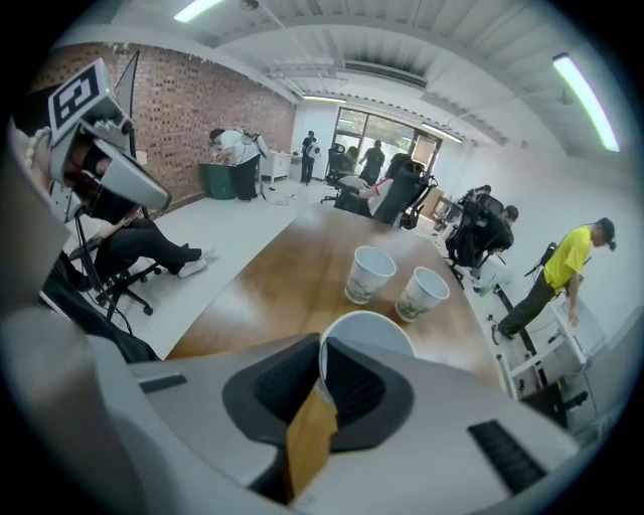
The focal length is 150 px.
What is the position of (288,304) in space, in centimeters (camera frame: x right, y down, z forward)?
(-5.6, 8.5, 25.3)

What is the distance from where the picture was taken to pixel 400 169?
110.6 cm

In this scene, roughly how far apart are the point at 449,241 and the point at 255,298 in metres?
2.172

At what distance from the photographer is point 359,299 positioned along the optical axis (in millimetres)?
269

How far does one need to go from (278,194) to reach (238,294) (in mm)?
3256

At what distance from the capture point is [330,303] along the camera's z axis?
0.272 meters

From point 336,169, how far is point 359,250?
292.6 centimetres

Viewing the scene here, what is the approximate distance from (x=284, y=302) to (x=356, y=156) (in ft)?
10.516

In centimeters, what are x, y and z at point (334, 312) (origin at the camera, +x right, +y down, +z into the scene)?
(2.4, 10.1, 25.9)

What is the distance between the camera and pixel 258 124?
9.278 feet

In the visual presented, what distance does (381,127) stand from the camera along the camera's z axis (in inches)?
146.84

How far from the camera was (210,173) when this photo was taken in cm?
207.6

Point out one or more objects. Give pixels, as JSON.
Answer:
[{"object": "brick wall", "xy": [191, 110]}, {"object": "held cup", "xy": [367, 327]}]

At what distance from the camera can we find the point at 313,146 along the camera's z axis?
344.1 cm

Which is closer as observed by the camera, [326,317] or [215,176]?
[326,317]

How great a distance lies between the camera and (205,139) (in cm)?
187.8

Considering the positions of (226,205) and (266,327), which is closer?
(266,327)

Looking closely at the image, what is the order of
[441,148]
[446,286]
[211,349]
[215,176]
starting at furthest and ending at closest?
[441,148], [215,176], [446,286], [211,349]
